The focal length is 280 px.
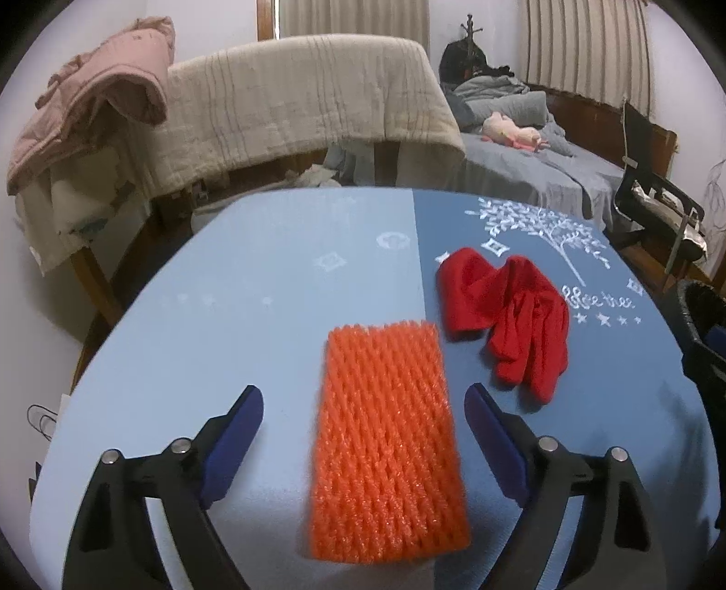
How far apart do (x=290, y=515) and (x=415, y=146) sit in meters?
0.681

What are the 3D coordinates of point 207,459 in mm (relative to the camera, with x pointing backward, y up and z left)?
(-62, -47, 45)

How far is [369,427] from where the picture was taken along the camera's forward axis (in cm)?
12.1

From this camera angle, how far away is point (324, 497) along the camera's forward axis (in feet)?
0.314

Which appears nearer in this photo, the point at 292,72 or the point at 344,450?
the point at 344,450

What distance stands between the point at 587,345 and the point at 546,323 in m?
0.055

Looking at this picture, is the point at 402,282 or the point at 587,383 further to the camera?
the point at 402,282

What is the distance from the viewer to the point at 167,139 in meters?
0.389

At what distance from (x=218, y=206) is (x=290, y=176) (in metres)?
0.571

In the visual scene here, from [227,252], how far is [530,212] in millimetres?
386

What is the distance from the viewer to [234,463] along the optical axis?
0.252 feet

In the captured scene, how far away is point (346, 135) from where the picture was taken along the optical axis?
536 millimetres

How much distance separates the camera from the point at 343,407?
0.130 metres

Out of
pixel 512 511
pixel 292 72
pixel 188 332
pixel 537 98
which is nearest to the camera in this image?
pixel 512 511

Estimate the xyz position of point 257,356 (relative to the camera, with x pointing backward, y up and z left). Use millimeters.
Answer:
(-169, -39, 68)

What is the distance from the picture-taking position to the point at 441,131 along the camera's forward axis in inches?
20.65

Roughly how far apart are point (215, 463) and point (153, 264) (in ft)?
5.225

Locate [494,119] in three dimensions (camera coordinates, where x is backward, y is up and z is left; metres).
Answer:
(-0.993, 0.804, -0.592)

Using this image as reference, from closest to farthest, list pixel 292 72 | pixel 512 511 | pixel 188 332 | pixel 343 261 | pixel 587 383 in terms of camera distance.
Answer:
pixel 512 511 < pixel 587 383 < pixel 188 332 < pixel 343 261 < pixel 292 72

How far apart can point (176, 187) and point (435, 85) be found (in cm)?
59.6

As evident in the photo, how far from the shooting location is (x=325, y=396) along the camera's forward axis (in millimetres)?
135

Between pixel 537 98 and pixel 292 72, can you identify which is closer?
pixel 292 72

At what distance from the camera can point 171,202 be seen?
1.576 m
